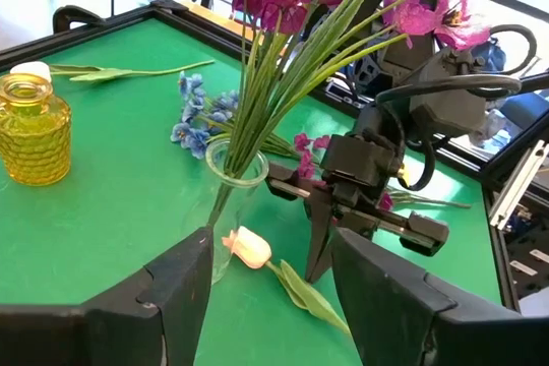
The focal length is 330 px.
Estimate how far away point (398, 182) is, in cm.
53.4
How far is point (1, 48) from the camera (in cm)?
185.9
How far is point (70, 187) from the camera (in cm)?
35.7
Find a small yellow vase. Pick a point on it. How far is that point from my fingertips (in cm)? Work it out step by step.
Where the fingertips would meet: pixel (263, 244), depth ≈ 11.0 cm
Small yellow vase: pixel (27, 126), depth ≈ 29.6 cm
Forward = object depth − fingertip depth = 29.6 − 11.0 = 18.6 cm
Right of the fingertips ≈ -19.6 cm
Down from the fingertips ≈ -7.3 cm
Total distance = √(forward² + right² + down²) = √(18.6² + (-19.6)² + (-7.3)²) = 28.0 cm
